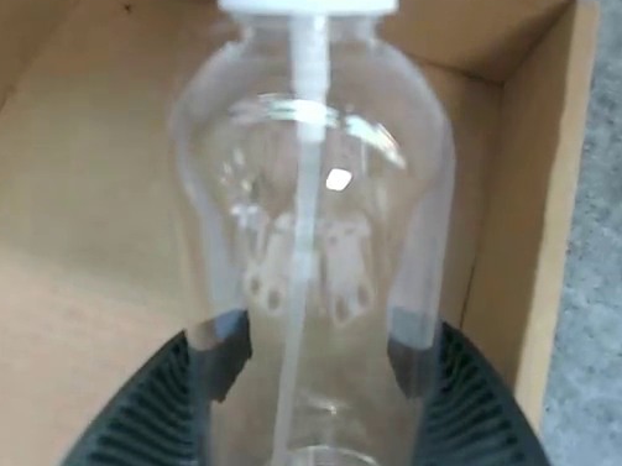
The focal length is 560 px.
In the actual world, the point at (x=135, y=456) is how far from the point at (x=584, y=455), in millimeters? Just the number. 98
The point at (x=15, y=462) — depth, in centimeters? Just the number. 12.8
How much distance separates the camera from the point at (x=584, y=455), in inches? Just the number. 5.0
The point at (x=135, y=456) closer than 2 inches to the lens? No.
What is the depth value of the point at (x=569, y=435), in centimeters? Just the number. 12.6
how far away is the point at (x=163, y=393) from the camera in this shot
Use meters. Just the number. 0.098
